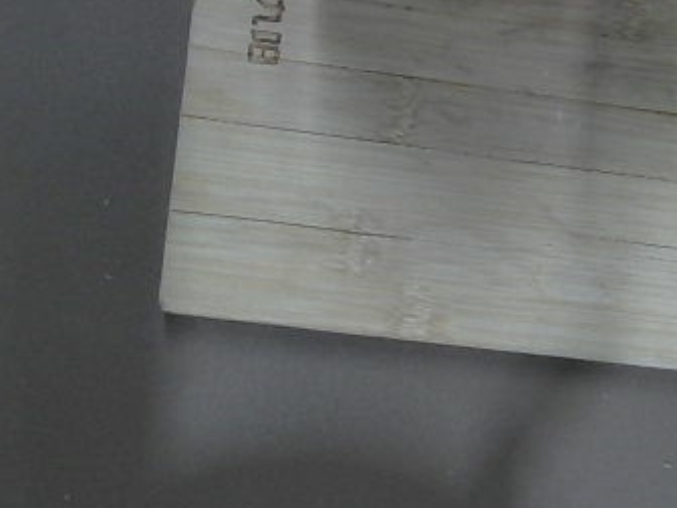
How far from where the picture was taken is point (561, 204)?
0.306m

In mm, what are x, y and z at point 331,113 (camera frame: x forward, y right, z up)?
(301, -2, 45)

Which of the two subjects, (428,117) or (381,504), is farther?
(381,504)

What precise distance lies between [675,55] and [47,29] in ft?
0.683

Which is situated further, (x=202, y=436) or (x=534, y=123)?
(x=202, y=436)

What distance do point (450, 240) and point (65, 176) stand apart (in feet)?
0.423

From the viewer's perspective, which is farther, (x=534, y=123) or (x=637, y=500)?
(x=637, y=500)

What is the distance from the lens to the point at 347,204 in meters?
0.304

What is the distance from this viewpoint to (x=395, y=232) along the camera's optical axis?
30.6cm

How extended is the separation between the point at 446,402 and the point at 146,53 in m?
0.155

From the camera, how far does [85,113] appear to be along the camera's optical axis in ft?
1.025

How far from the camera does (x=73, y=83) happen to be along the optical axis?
0.311 m

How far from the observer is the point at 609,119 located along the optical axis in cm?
30.3

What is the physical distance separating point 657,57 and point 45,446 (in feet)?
0.796

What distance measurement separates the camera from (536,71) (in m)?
0.301

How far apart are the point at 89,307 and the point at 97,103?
0.222 ft

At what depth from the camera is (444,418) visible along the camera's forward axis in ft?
1.059

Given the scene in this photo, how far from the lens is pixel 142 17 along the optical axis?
1.015 feet

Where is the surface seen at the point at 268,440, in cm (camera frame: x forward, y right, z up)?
(32.3, -2.3, -6.3)

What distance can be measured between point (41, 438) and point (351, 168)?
0.453 ft

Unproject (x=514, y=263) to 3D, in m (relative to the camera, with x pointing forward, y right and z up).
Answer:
(0.308, 0.059, -0.003)
